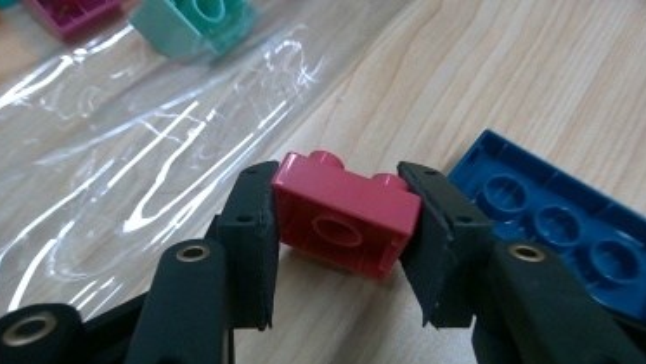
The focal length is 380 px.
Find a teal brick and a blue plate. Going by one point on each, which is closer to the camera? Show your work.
Teal brick: at (194, 23), depth ≈ 14.1 cm
Blue plate: at (574, 231), depth ≈ 10.6 cm
Comparison: 10.6 < 14.1
Answer: blue plate
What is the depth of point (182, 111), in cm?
14.1
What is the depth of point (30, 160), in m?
0.131
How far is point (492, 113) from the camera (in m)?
0.142
